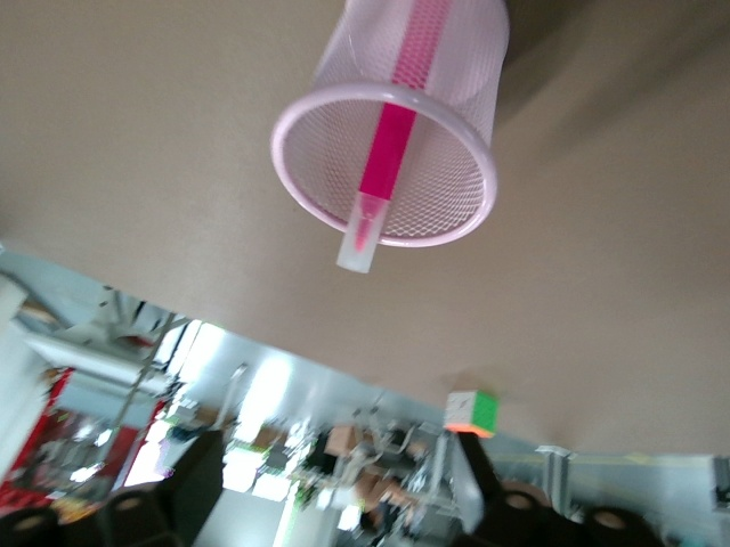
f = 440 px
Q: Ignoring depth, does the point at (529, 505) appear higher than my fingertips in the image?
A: no
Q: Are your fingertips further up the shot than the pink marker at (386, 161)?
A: no
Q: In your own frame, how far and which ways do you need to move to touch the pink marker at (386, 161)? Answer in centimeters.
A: 1.8 cm to the right; 10.9 cm up; 3.2 cm forward
